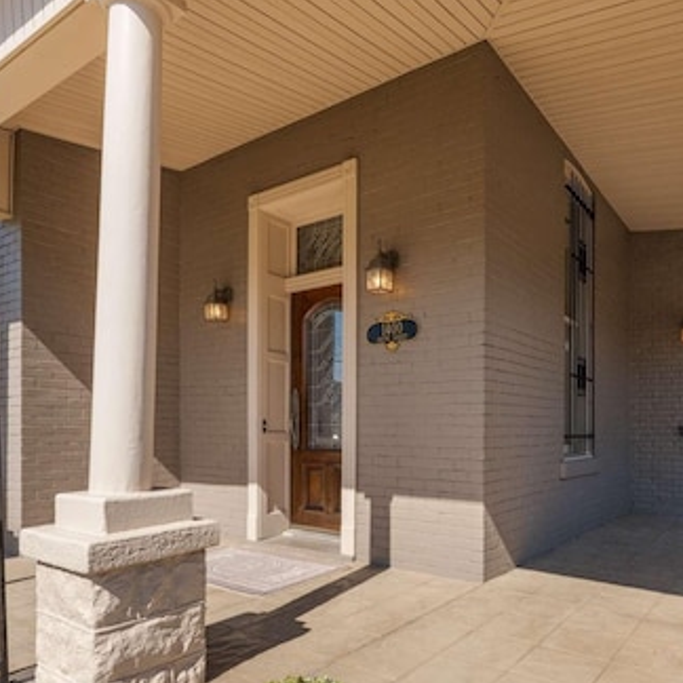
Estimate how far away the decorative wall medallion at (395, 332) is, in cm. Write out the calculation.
Opposite edges: (365, 331), (419, 331)
True size: about 36.2 cm
Apparent size = 419 - 365 = 54 px
Focal length: about 590 px
Depth = focal length * true size / apparent size = 590 * 36.2 / 54 = 395.5 cm
